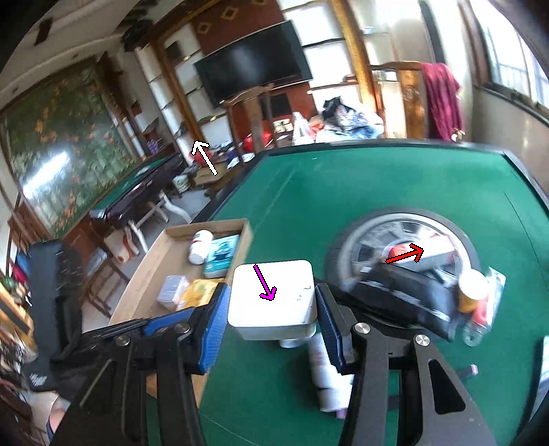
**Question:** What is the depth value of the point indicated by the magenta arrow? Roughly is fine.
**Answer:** 115 mm.

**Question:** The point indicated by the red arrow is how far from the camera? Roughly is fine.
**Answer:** 210 mm.

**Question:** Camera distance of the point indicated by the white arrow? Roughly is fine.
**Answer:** 2661 mm.

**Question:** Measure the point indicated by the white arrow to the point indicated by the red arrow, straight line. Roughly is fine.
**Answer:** 3039 mm.

